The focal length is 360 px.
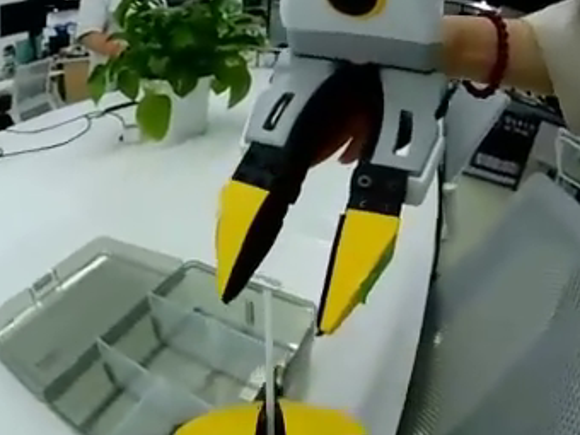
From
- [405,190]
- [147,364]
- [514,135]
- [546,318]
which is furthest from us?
[514,135]

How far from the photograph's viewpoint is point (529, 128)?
258.8 cm

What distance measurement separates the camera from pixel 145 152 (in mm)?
636

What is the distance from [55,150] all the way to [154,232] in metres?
0.46

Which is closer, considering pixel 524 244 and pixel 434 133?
pixel 434 133

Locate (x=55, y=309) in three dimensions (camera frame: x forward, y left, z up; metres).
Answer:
(0.245, 0.194, -0.074)

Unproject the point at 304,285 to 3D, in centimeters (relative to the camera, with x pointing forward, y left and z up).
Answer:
(34.1, -1.4, -6.5)

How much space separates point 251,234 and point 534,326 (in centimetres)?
20.2

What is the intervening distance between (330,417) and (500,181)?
3.44 meters

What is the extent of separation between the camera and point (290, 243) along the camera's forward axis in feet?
1.32

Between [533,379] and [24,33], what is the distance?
175.83 inches

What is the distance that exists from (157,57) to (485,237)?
600mm

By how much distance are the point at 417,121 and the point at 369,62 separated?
0.04 m

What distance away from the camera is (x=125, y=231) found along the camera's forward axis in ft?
1.30

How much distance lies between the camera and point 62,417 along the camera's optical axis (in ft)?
0.49

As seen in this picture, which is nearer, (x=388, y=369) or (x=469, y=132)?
(x=388, y=369)

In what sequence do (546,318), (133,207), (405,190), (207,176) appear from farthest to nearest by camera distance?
(207,176) > (133,207) > (546,318) > (405,190)

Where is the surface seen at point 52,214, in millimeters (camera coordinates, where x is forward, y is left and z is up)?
(422, 329, 10)

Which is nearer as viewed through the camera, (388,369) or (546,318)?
(546,318)

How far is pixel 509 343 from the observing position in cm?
21.2

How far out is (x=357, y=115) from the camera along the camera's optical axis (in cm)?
19.1

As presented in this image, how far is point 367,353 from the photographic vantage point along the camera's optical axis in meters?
0.27

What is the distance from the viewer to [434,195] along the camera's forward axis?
55.6 centimetres
